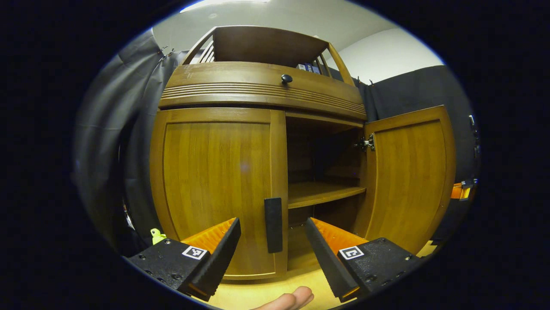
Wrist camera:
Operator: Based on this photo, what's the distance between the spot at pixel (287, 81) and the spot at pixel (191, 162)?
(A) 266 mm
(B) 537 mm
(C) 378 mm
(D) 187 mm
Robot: A
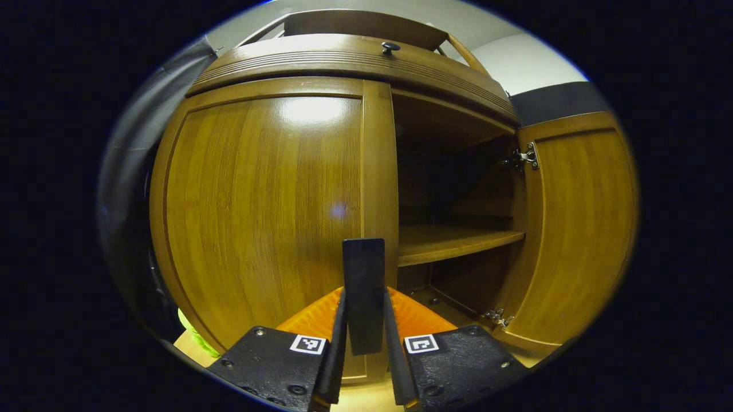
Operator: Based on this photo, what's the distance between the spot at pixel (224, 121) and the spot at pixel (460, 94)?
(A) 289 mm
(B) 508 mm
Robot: A
